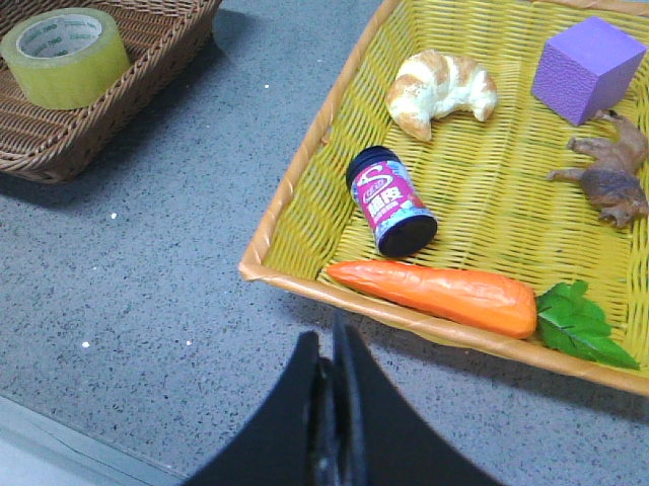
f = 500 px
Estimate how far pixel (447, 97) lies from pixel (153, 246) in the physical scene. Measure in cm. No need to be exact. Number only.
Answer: 29
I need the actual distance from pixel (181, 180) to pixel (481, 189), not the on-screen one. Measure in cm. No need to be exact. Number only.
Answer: 27
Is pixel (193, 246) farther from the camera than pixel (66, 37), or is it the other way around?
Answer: pixel (66, 37)
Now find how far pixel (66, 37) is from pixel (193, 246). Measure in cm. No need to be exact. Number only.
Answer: 29
